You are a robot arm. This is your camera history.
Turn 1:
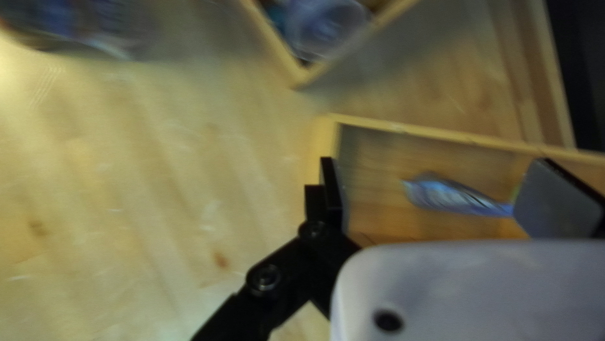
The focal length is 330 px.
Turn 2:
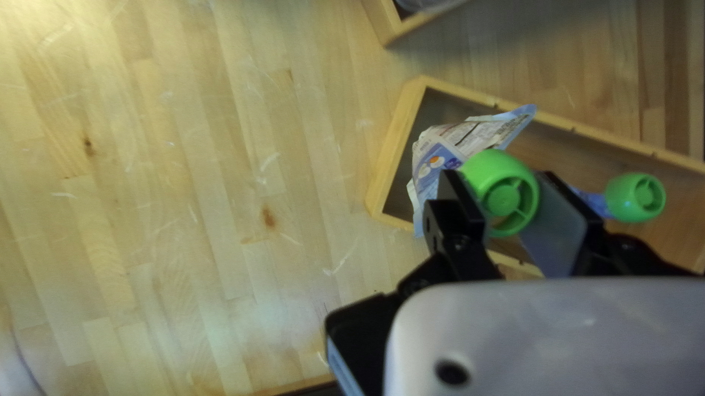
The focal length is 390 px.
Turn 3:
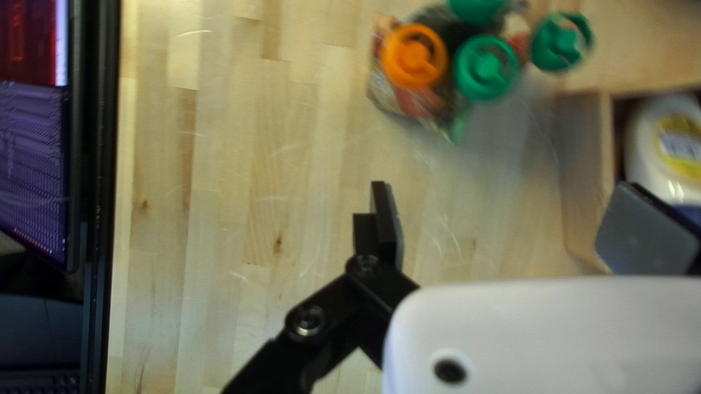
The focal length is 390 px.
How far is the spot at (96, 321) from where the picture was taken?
Roughly 39.1 centimetres
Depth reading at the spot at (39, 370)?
Roughly 60.7 centimetres
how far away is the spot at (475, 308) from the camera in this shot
Roughly 7.4 centimetres
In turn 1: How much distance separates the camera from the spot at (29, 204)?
Roughly 31.0 centimetres
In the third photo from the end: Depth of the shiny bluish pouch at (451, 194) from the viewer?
Roughly 35.7 centimetres
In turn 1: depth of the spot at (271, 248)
Roughly 36.1 centimetres
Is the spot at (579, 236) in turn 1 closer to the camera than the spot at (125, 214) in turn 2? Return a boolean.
True
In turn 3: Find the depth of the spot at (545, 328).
Roughly 7.0 centimetres
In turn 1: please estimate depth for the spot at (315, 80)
Roughly 34.7 centimetres
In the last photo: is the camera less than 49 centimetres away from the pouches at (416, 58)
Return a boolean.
True
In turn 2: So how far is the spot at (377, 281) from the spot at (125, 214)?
Roughly 25.4 centimetres
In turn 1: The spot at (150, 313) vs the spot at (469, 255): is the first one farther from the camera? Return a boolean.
True
